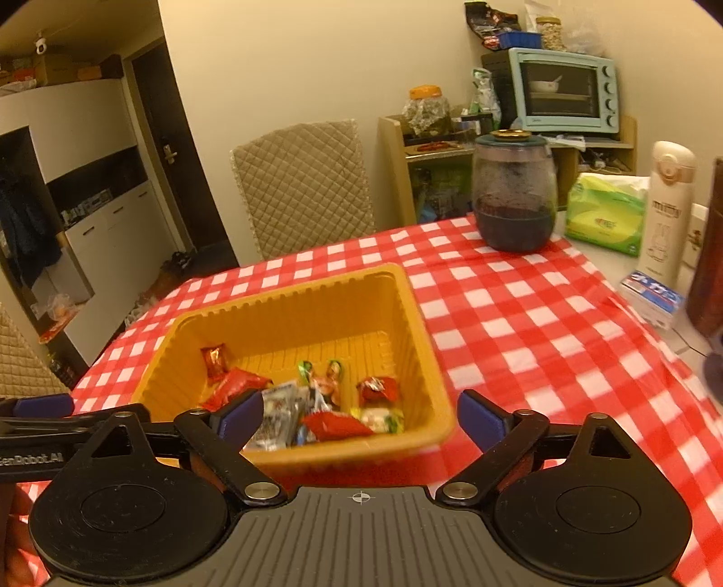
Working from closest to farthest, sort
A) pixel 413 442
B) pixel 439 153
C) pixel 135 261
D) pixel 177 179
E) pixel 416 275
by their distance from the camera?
pixel 413 442 < pixel 416 275 < pixel 439 153 < pixel 135 261 < pixel 177 179

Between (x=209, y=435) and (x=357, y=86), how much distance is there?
1329mm

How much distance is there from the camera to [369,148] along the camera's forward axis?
1.205 meters

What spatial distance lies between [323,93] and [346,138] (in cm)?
28.5

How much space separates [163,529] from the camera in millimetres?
41

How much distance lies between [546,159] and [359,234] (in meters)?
0.829

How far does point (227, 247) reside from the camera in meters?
2.960

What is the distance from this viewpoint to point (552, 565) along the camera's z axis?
34 millimetres

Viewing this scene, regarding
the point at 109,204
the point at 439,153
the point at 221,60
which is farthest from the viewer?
the point at 109,204

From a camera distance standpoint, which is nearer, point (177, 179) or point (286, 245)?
point (286, 245)

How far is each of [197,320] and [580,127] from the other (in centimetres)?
127.4

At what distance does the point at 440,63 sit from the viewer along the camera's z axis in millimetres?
1015

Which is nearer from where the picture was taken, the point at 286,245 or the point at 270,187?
the point at 270,187

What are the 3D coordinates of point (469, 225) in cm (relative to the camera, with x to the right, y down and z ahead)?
(18.6, -14.7, 54.4)

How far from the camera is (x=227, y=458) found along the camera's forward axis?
0.221ft

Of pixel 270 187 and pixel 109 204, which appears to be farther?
pixel 109 204

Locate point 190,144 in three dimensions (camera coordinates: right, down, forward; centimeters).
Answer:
(-154.8, -151.5, 250.3)

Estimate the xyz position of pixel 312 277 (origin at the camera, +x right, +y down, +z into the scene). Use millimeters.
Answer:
(-75, -54, 513)

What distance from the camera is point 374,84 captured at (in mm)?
1066

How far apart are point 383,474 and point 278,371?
0.559 feet

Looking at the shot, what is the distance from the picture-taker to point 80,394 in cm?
38.5

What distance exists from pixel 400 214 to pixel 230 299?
845 mm

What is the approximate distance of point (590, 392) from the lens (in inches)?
9.48
